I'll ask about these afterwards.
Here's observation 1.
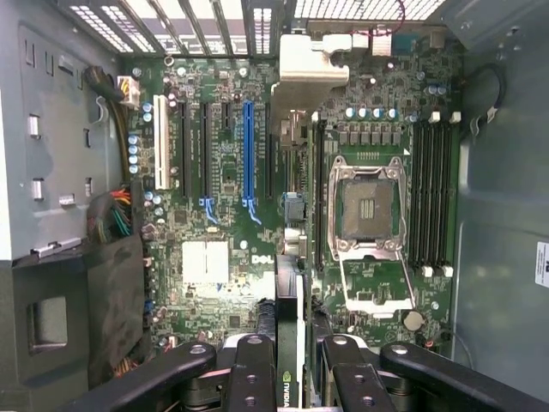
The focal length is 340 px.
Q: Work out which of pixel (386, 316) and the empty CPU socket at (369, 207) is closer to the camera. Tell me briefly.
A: Pixel (386, 316), by the look of it.
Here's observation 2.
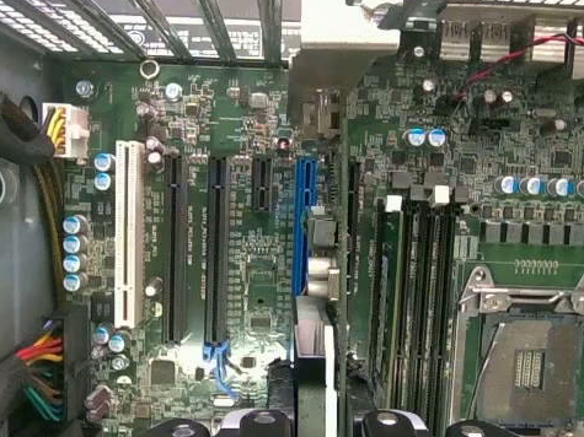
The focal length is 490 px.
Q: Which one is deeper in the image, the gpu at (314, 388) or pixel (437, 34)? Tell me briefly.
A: It would be pixel (437, 34).
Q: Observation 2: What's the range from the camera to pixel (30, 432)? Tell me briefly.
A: 7.7 inches, roughly.
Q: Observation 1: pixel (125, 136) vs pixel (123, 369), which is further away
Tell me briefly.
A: Pixel (125, 136) lies farther out.
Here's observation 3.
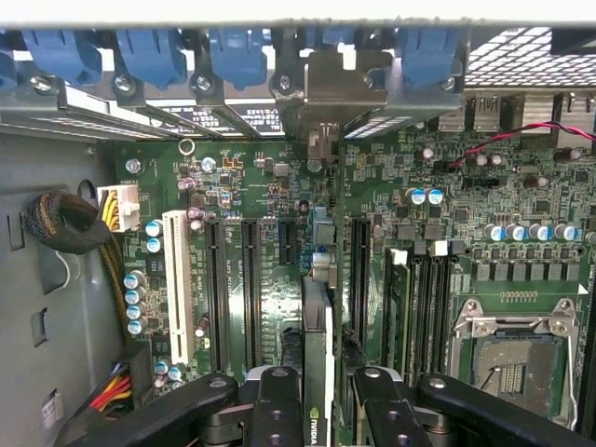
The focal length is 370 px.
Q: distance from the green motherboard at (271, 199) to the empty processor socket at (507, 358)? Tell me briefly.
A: It comes to 6.7 inches.
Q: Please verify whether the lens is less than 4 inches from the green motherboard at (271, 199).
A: no
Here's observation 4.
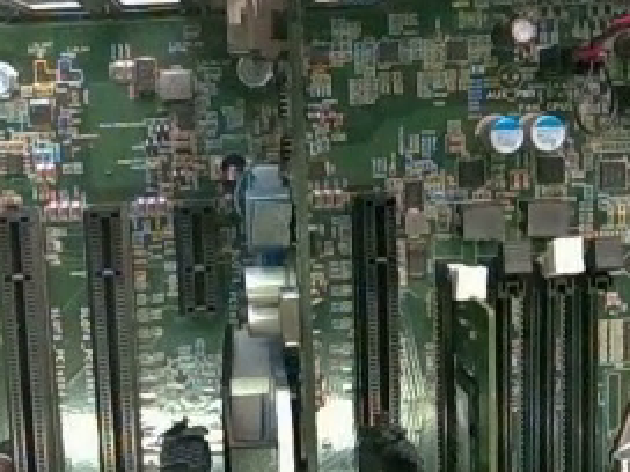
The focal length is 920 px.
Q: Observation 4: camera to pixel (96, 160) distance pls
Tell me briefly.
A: Close to 8.1 inches.
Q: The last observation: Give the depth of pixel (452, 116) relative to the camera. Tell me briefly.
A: It's 8.4 inches away.
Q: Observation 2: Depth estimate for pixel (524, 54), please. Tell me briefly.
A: Approximately 8.2 inches.
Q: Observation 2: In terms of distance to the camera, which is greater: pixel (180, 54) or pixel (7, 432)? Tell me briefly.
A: It would be pixel (180, 54).
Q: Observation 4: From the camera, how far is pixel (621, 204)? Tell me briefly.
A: About 8.7 inches.
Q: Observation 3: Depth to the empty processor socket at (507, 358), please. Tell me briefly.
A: 8.6 inches or so.
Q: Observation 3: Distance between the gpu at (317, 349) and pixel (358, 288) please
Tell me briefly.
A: Just about 3.5 inches.
